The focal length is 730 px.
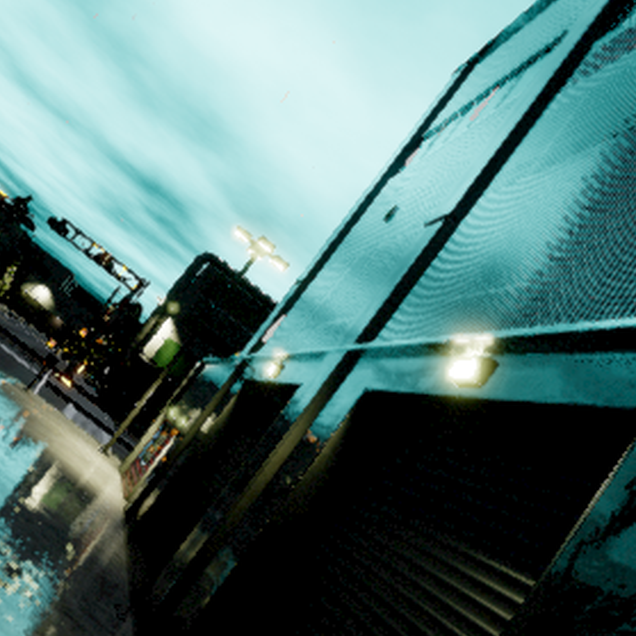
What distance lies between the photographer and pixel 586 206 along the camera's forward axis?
26.4ft

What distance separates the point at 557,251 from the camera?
7.85 meters

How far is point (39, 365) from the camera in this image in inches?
1897

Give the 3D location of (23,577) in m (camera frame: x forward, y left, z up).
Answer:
(8.13, 3.49, -3.10)

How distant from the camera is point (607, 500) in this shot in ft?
15.5

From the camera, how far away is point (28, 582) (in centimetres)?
811

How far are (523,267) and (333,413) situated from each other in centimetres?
317

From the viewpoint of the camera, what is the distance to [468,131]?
51.2 ft

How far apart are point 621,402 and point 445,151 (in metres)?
11.6

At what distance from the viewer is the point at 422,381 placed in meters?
8.31

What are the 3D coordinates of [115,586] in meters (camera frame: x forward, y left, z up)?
(10.84, 3.15, -4.15)

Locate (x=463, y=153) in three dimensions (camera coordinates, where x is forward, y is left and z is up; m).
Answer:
(14.50, -2.54, 3.06)

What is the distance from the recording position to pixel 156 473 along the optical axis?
693 inches

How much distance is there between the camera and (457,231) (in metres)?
11.3

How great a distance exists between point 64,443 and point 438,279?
1478 cm

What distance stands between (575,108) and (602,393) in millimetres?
6270

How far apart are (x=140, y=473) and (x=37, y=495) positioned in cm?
928
